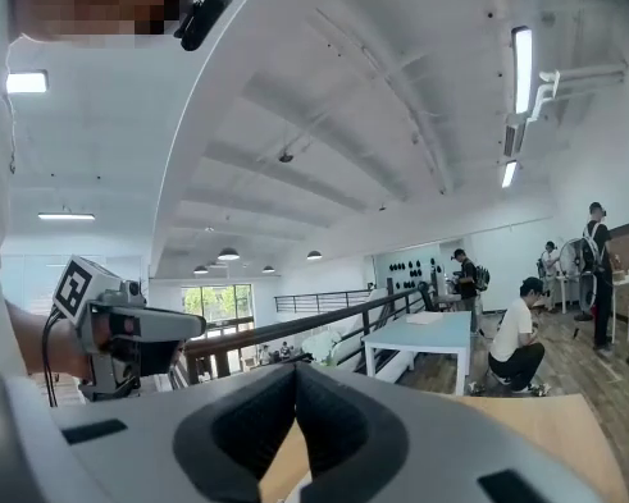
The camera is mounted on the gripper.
Determine whether point [331, 216] is positioned at a distance of less than 20 meters from the camera. Yes or no?
Answer: yes
Which object lies further away from the lens, point [167, 149] or point [464, 278]?
Answer: point [464, 278]
Between point [278, 330] and point [359, 100], what's closest to the camera?
Answer: point [278, 330]
